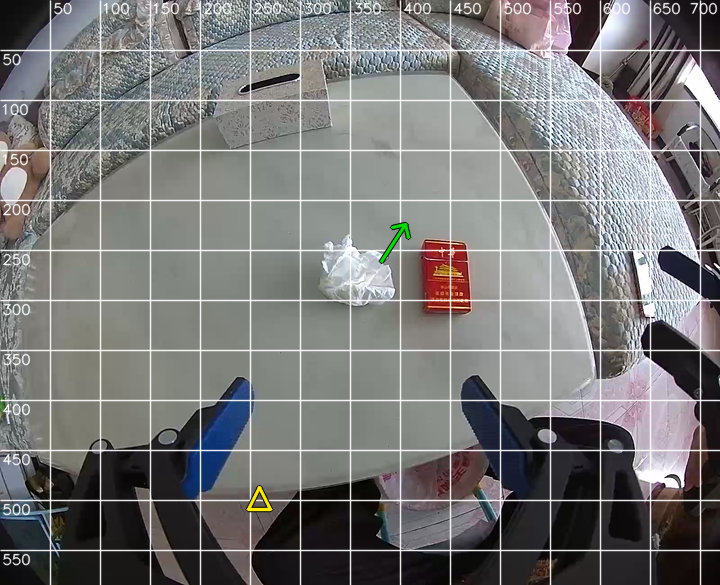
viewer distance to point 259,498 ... 69 cm
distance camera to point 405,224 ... 35 cm
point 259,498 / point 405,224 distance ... 89 cm
